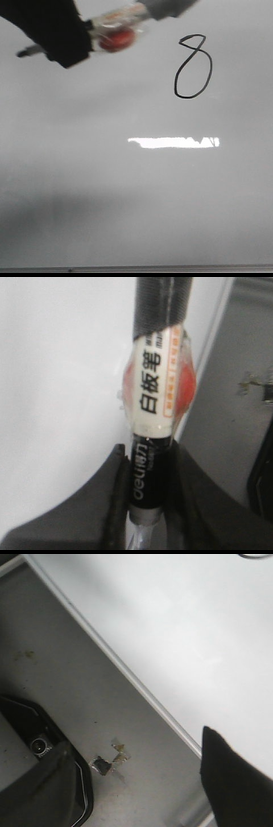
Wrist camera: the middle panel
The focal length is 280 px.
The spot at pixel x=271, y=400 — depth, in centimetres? Its depth is about 92.1 centimetres.
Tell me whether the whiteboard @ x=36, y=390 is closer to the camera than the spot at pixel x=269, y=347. yes
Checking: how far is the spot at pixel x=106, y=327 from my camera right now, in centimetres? Maybe 28.9 centimetres.
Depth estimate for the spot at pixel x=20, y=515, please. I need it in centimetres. Close to 28.6 centimetres.
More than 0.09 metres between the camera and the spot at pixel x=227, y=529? no
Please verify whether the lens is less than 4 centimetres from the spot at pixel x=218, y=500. no
